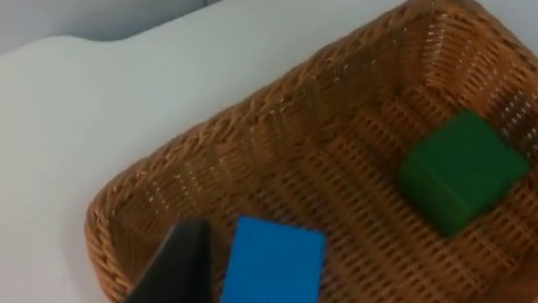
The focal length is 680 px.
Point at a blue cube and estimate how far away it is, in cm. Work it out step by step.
Pixel: (272, 274)
Opposite edges: (227, 269), (319, 285)
Size in the image = sqrt((319 - 227)**2 + (285 - 269)**2) = 93 px
Real size ~ 5.0 cm
Depth = focal length * real size / size in the image = 680 * 5.0 / 93 = 36.6 cm
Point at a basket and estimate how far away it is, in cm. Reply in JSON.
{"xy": [259, 115], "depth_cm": 41.7}
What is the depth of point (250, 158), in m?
0.43
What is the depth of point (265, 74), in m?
0.50
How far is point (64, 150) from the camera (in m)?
0.47
